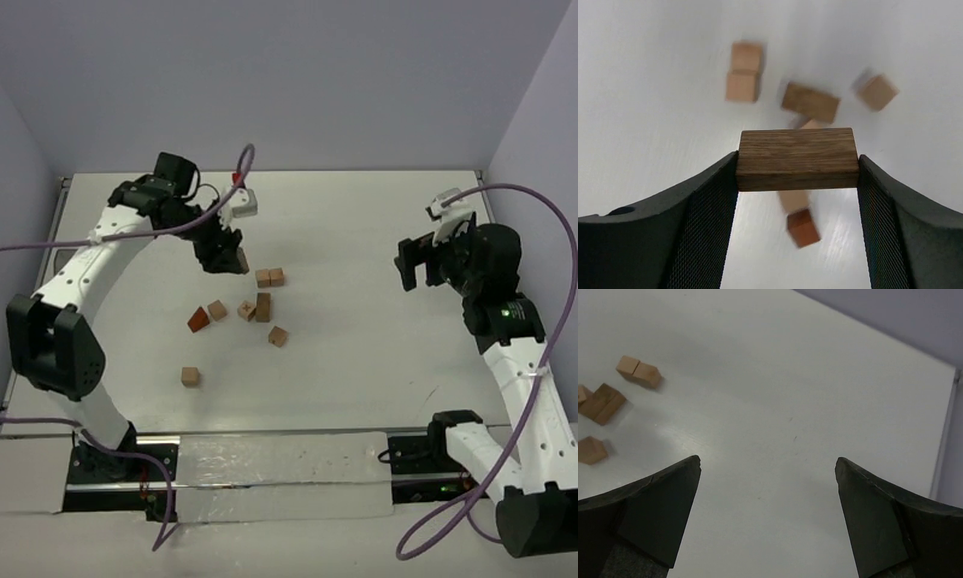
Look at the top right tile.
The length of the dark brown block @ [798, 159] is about 6 centimeters.
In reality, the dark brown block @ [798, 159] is 3 centimeters wide.
